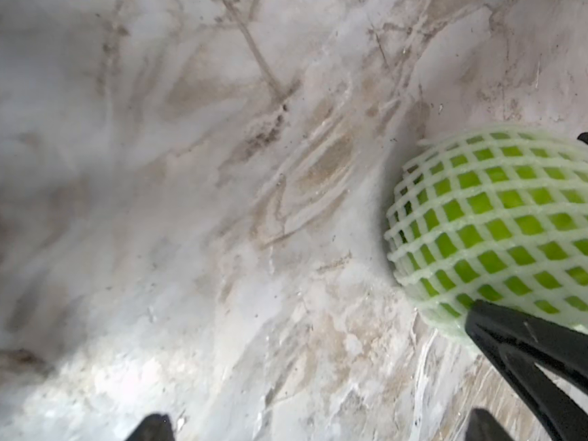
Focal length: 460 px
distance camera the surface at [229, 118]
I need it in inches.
5.1 inches

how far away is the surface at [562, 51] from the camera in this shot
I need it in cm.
28.1 centimeters

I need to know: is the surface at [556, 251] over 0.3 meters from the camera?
nope

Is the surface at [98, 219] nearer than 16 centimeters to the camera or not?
yep

